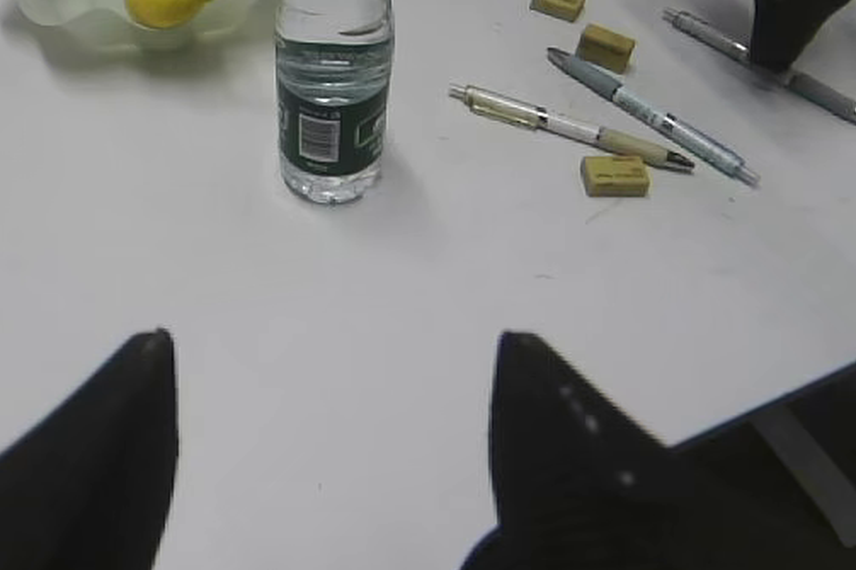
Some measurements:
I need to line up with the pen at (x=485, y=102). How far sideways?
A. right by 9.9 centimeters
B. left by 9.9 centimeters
A. right by 9.9 centimeters
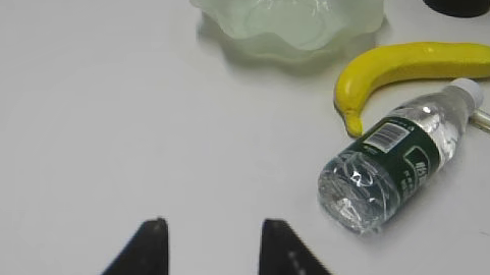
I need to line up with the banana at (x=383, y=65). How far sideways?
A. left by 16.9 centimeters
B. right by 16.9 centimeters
B. right by 16.9 centimeters
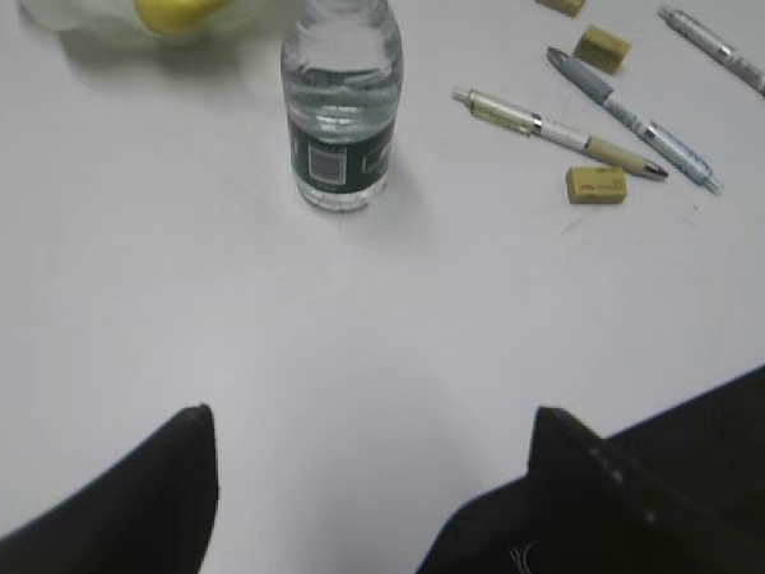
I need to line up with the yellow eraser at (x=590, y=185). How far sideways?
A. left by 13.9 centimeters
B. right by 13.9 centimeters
B. right by 13.9 centimeters
